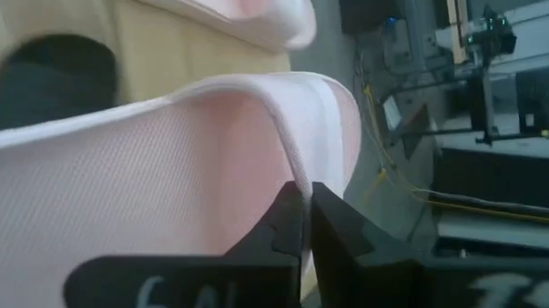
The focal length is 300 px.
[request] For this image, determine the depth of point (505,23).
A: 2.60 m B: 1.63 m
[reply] A
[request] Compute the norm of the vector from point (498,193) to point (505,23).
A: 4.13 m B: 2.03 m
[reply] B
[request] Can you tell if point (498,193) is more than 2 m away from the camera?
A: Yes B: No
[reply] A
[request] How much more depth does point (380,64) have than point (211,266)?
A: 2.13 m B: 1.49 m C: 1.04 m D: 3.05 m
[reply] D
